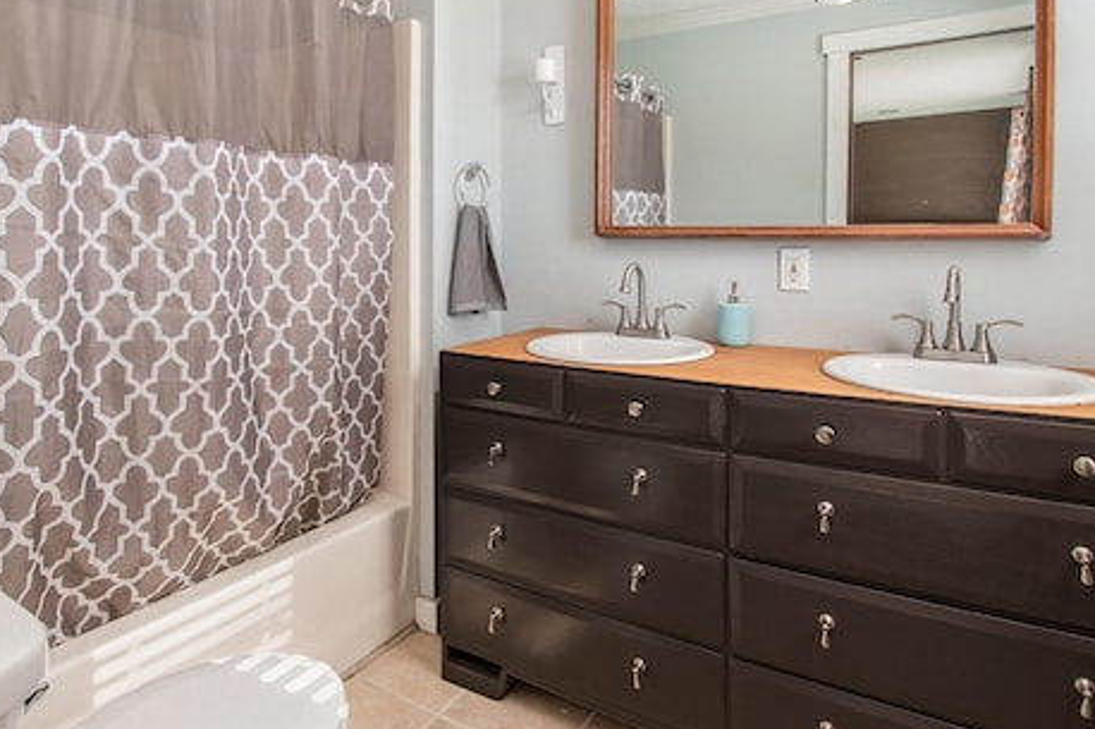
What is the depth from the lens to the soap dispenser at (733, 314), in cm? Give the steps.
Edge pixels: (735, 280), (734, 347)
Real size across the view ≈ 17.3 cm
Size in the image = √((735 − 734)² + (347 − 280)²) = 67 px
Focal length ≈ 800 px
Depth = focal length × real size / size in the image = 800 × 17.3 / 67 = 206.6 cm
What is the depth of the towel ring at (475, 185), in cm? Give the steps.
Edge pixels: (473, 161), (473, 206)
Real size across the view ≈ 13.2 cm
Size in the image = 206 − 161 = 45 px
Depth = focal length × real size / size in the image = 800 × 13.2 / 45 = 234.7 cm
